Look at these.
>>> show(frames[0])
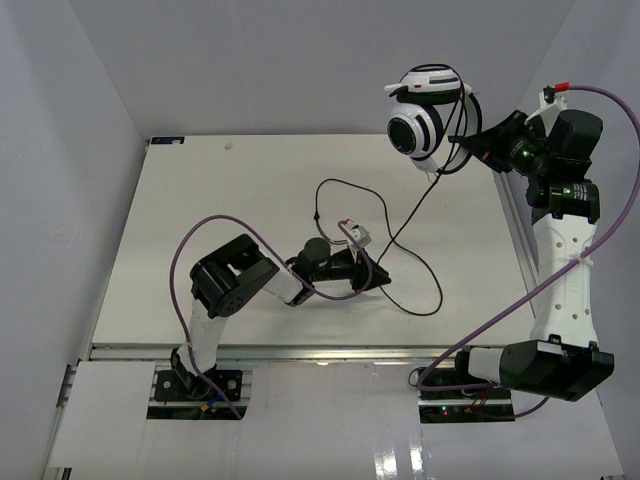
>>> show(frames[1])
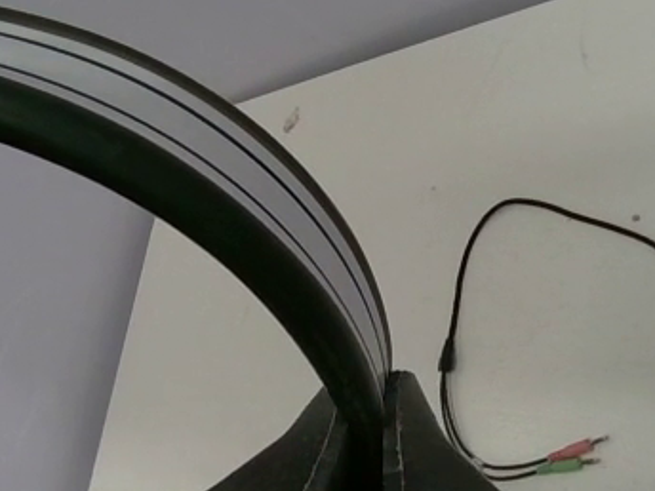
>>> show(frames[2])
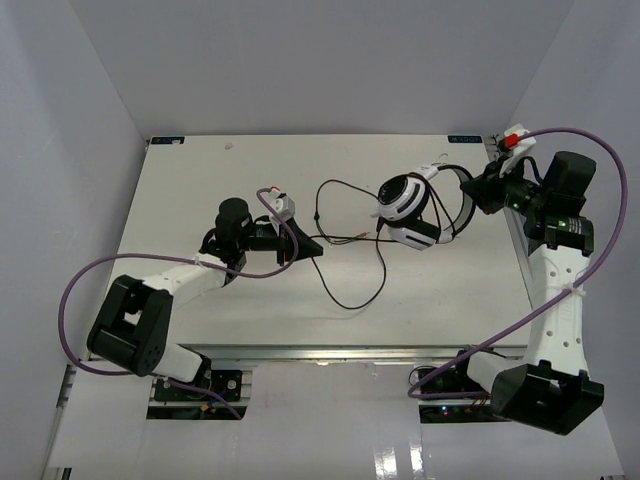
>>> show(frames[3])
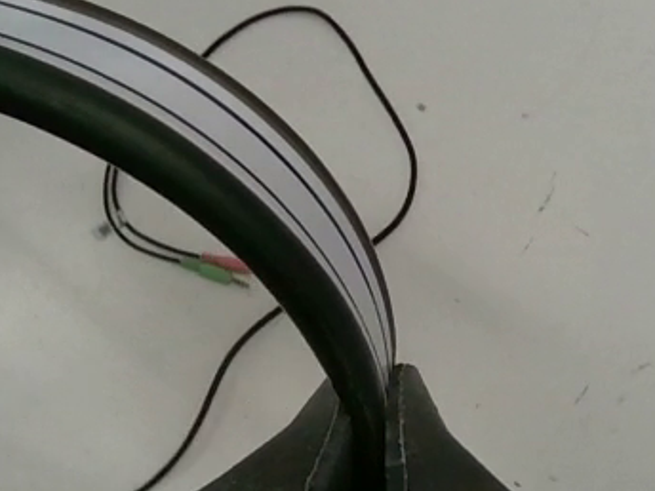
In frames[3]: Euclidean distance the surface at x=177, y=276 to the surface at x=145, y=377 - 2.7 inches
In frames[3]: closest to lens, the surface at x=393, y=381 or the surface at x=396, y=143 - the surface at x=393, y=381
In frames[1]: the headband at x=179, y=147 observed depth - 4.0 inches
